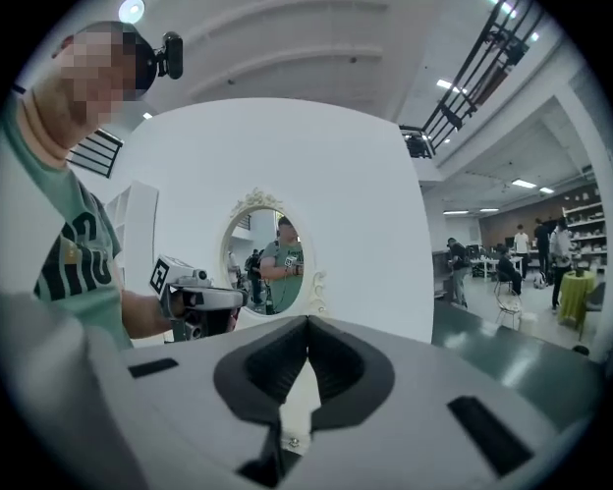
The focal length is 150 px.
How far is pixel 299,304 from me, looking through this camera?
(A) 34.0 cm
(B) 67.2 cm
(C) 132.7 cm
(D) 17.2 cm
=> B
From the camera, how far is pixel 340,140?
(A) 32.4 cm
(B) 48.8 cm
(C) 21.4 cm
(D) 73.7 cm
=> D
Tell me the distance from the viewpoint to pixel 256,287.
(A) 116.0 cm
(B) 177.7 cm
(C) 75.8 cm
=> C
